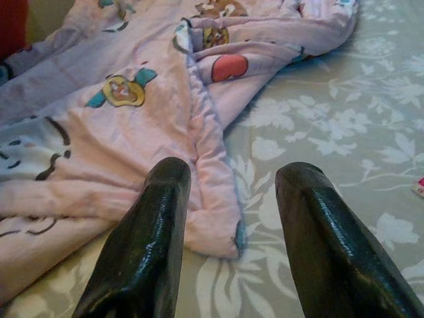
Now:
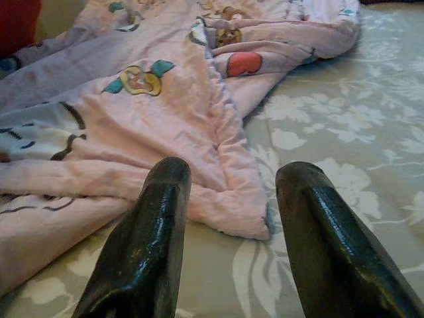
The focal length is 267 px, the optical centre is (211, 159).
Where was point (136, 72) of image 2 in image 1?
[119, 82]
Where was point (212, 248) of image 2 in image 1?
[184, 267]
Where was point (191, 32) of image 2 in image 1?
[175, 36]
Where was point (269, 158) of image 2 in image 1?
[246, 171]
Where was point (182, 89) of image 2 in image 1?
[163, 101]
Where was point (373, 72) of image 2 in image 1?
[366, 70]
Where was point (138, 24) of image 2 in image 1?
[127, 22]
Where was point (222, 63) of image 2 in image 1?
[206, 69]
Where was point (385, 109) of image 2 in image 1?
[372, 113]
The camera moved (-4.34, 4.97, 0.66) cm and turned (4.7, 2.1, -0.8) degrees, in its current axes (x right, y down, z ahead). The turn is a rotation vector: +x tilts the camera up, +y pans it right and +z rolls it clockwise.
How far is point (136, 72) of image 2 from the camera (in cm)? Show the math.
Match in image 1: (119, 82)
Lens distortion: small
Corrected for the turn = (119, 82) rotated by (-4.7, -2.1, 0.8) degrees = (111, 103)
Parallax in y = 103 − 72 = 31 px
Pixels from centre = 103 − 159 = -56 px
Depth = (focal length × move down − pixels from centre × move ahead) / parallax = (267 × 4.97 − (-56) × 0.66) / 31 = (1326.99 − (-36.96)) / 31 = 1363.95 / 31 = 44.0 cm
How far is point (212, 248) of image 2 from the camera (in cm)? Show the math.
Match in image 1: (184, 267)
Lens distortion: small
Corrected for the turn = (184, 267) rotated by (-4.7, -2.1, 0.8) degrees = (171, 294)
Parallax in y = 294 − 248 = 46 px
Pixels from centre = 294 − 159 = 135 px
Depth = (focal length × move down − pixels from centre × move ahead) / parallax = (267 × 4.97 − 135 × 0.66) / 46 = (1326.99 − 89.1) / 46 = 1237.89 / 46 = 26.9 cm
